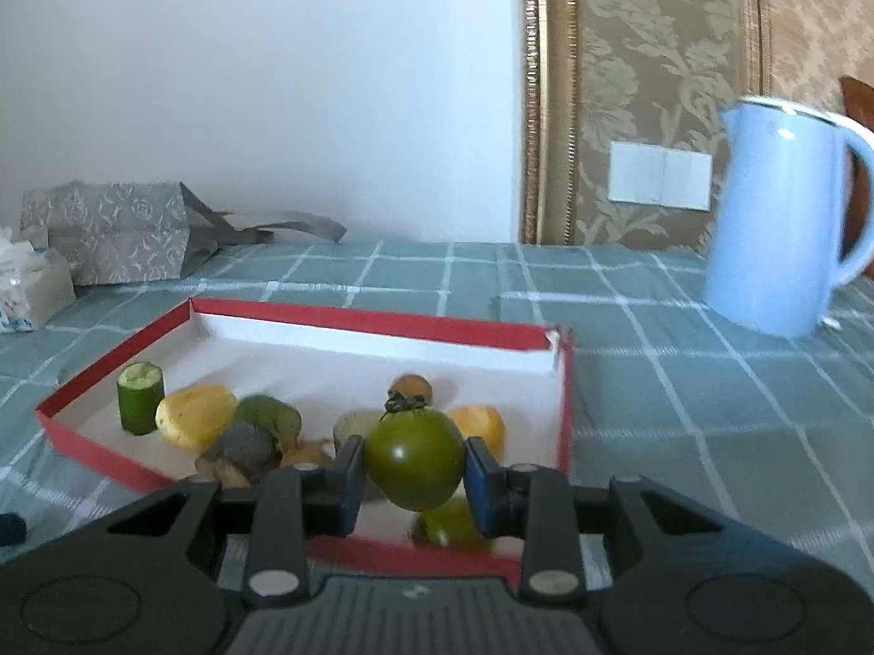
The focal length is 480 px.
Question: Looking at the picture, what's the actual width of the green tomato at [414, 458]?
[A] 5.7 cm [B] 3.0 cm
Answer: [B]

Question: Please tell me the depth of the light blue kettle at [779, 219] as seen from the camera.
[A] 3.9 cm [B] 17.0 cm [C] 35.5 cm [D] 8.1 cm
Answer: [C]

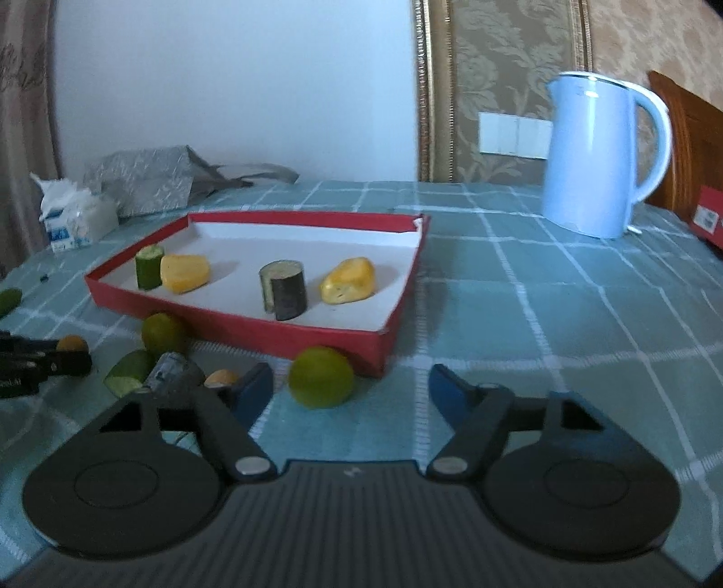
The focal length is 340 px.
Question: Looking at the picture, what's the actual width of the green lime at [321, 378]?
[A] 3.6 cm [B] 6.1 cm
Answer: [A]

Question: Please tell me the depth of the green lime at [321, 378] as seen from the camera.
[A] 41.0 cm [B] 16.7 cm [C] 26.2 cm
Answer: [B]

